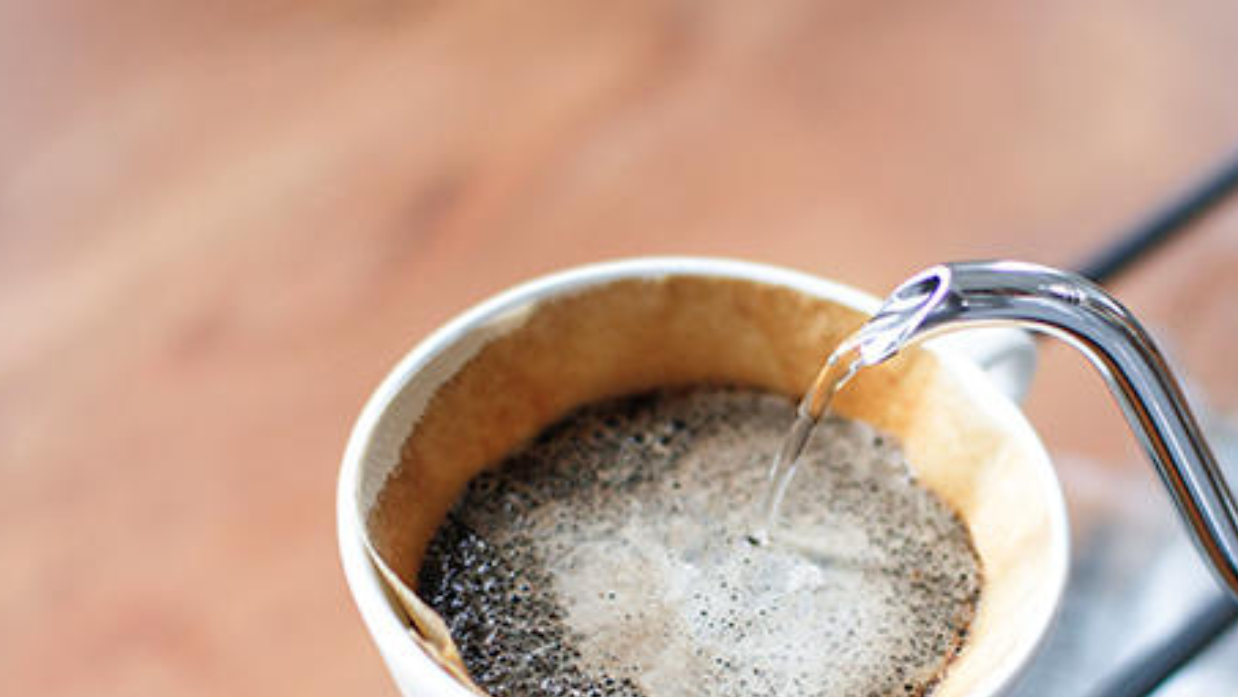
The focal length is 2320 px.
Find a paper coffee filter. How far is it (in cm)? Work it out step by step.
Position in the image: (679, 356)
Endpoints: (394, 394), (1045, 476)
Size in the image = √((1045 − 394)² + (476 − 394)²) = 656 px
True size ≈ 10.5 cm
Distance = focal length × true size ÷ size in the image = 2320 × 10.5 ÷ 656 = 37.1 cm
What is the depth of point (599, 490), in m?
0.378
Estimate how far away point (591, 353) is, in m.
0.380
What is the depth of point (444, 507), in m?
0.367
